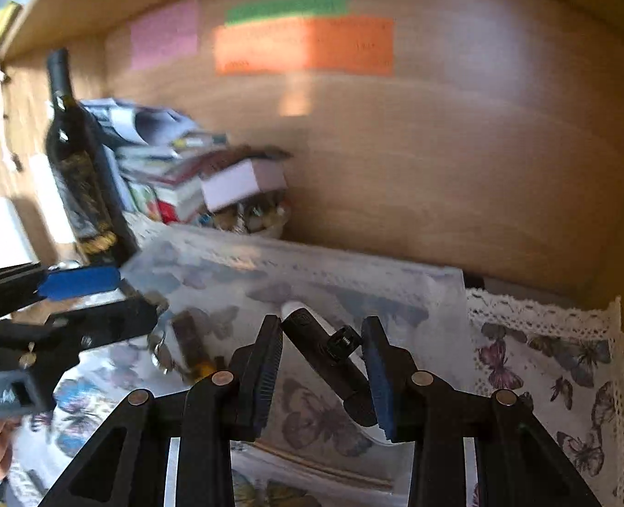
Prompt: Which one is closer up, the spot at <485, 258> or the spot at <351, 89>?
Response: the spot at <351, 89>

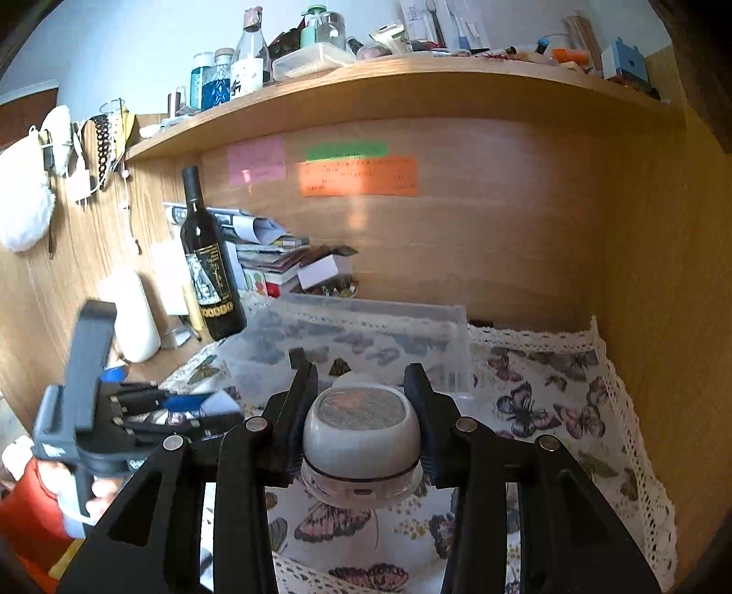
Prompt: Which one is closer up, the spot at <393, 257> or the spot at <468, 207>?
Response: the spot at <468, 207>

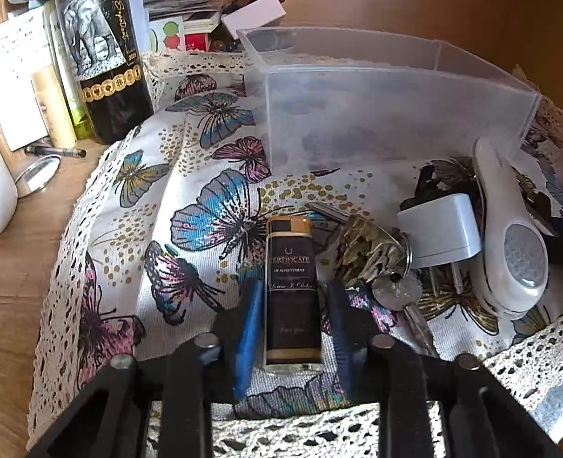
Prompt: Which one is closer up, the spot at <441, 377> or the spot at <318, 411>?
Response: the spot at <441, 377>

